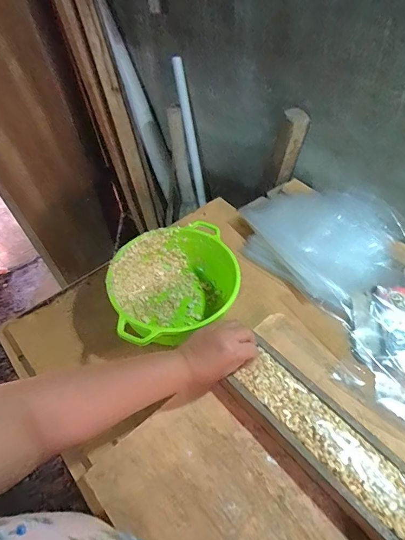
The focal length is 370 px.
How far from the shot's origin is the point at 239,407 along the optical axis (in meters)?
0.535

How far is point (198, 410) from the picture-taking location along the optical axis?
21.39 inches

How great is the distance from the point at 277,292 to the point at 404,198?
317mm

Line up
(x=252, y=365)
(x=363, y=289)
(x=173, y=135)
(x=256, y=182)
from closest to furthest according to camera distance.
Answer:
1. (x=252, y=365)
2. (x=363, y=289)
3. (x=256, y=182)
4. (x=173, y=135)

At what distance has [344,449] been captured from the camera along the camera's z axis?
467 mm

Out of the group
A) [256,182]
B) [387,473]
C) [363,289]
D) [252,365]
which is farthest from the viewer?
[256,182]

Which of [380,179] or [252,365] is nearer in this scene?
[252,365]

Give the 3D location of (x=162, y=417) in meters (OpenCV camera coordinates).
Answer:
(-0.056, 0.210, 0.535)

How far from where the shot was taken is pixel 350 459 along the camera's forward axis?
45.8cm

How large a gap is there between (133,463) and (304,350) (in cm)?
30.3

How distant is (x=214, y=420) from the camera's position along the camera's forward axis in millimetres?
534

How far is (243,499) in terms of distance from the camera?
1.547ft

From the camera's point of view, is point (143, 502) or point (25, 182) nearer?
point (143, 502)

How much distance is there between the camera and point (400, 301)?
625 mm

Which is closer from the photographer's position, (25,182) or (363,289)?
(363,289)

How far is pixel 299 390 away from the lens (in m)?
0.519

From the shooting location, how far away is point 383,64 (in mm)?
613

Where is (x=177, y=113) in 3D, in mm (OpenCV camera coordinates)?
(-77, -494, 1170)

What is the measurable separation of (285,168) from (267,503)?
701 millimetres

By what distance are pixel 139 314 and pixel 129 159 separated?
0.893 meters

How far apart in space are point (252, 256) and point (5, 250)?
5.977 ft

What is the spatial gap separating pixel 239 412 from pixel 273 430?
0.176 ft

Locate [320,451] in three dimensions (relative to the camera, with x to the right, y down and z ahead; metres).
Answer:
(0.150, 0.230, 0.470)
